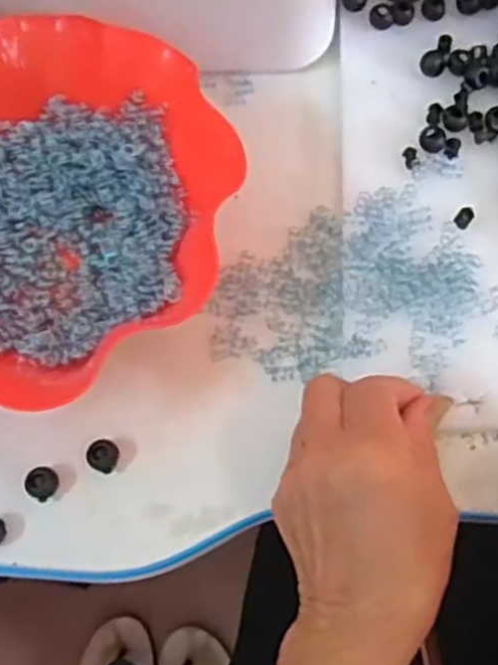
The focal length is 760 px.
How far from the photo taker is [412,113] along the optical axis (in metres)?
0.449

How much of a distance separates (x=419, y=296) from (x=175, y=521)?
0.561 feet

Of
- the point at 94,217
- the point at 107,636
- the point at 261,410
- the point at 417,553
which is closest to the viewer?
the point at 417,553

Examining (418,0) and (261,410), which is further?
(418,0)

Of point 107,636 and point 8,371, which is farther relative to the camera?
point 107,636

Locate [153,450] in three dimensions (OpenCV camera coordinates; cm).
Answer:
(-4.8, 6.1, 40.4)

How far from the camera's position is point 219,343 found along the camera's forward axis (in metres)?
0.420

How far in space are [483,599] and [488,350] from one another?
195 millimetres

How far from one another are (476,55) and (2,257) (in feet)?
1.001

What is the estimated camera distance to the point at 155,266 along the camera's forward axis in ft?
1.337

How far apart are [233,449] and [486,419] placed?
131 mm

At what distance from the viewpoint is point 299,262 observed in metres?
0.430

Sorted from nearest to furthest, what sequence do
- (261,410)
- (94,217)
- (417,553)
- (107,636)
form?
(417,553) → (261,410) → (94,217) → (107,636)

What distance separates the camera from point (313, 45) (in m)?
0.475

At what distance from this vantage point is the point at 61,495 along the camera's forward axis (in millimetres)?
400

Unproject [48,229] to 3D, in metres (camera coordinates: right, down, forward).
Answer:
(-0.112, -0.059, 0.453)

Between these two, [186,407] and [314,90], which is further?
[314,90]

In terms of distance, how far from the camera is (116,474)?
0.400 metres

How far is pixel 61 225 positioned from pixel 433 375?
227 mm

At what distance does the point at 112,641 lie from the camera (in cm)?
97.5

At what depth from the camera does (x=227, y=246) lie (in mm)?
441

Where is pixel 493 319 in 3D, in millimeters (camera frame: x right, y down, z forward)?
(129, -7, 389)

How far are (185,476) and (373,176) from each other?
0.199m
